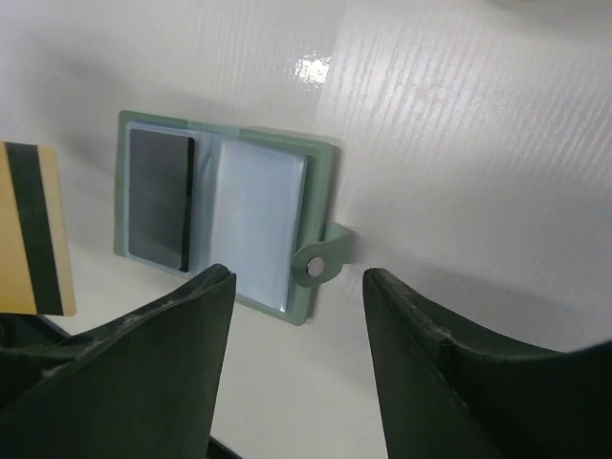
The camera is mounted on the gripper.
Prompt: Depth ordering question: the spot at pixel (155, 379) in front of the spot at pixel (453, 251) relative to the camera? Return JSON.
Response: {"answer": true}

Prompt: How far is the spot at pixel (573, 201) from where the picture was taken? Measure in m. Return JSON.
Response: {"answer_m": 0.159}

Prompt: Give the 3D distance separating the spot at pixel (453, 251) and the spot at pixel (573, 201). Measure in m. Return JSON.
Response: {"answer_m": 0.054}

